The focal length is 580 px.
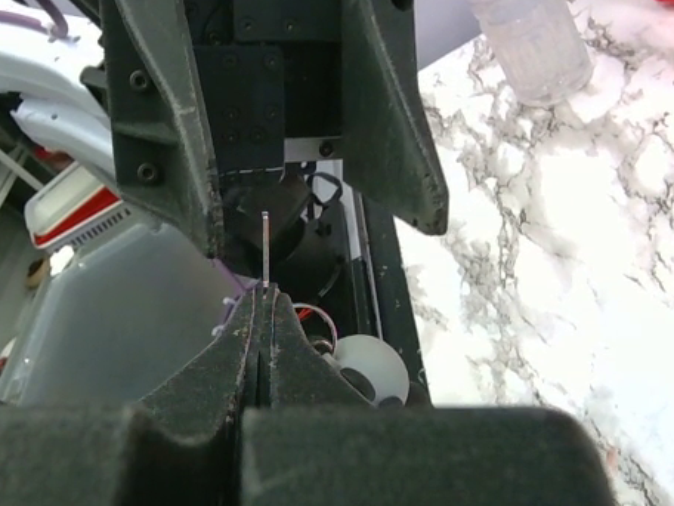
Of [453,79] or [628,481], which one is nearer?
[628,481]

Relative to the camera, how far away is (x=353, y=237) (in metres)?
0.552

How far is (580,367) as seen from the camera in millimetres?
356

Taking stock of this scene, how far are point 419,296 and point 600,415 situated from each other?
160 millimetres

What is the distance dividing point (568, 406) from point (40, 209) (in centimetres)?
210.1

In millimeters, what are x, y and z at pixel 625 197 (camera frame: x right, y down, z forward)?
(197, -38, 410)

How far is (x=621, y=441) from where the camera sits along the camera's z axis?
0.320 m

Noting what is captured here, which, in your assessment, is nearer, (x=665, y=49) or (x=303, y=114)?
(x=303, y=114)

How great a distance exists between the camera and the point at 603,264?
0.389 m

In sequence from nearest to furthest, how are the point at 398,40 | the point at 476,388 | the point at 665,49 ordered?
the point at 398,40 < the point at 476,388 < the point at 665,49

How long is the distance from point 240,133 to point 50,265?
881 mm

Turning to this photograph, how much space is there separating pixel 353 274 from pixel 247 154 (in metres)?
0.319

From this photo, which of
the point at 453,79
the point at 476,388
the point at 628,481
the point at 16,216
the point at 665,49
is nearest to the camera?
the point at 628,481

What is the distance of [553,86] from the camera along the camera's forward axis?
493 millimetres

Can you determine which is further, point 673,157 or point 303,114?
point 673,157

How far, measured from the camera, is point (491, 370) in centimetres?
38.7

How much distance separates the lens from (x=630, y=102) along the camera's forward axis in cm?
45.8

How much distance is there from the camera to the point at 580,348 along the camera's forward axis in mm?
363

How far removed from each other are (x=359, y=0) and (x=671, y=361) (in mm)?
268

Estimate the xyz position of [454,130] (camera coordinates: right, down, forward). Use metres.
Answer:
(0.111, -0.117, 0.560)

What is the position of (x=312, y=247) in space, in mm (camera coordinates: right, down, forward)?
(-21, -5, 491)

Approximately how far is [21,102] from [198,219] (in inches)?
16.23

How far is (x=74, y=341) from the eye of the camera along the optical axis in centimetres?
73.6
